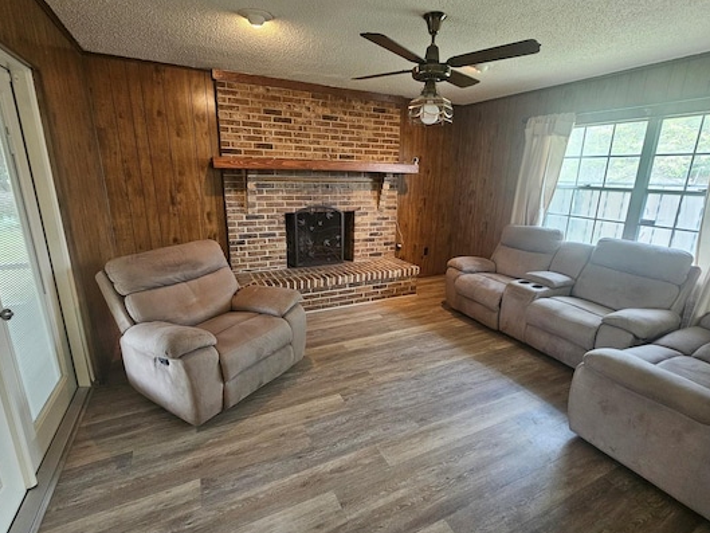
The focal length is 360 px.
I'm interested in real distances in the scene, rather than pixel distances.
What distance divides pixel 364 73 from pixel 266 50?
989mm

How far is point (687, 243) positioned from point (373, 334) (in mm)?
2773

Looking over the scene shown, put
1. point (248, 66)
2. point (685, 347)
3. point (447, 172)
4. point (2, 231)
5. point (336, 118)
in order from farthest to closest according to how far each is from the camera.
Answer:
1. point (447, 172)
2. point (336, 118)
3. point (248, 66)
4. point (685, 347)
5. point (2, 231)

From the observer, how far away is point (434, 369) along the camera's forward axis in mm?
2771

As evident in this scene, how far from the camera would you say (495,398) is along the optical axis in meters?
2.42

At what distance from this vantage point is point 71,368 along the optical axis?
2.49 m

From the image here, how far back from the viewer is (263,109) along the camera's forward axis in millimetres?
3811

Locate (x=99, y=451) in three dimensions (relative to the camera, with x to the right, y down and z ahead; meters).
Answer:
(-1.38, 1.01, 1.98)

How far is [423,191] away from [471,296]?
6.39ft

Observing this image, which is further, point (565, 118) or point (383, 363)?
point (565, 118)

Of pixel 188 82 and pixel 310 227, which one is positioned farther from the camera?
pixel 310 227

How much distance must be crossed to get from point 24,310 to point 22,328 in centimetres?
11

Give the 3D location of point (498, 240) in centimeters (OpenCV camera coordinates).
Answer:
(188, -33, 458)

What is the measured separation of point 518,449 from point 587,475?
33 centimetres

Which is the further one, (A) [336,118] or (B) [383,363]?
(A) [336,118]

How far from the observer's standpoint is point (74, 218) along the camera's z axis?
2.53 metres

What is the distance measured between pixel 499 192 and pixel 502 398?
2.90 meters

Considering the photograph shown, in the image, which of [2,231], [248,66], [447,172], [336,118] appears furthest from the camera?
[447,172]

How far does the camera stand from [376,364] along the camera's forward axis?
9.36 ft

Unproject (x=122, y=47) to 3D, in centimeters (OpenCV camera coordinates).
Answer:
(-183, -173, 294)

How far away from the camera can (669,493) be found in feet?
5.29

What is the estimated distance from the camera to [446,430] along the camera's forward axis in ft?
6.95

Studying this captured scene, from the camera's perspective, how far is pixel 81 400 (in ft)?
7.84
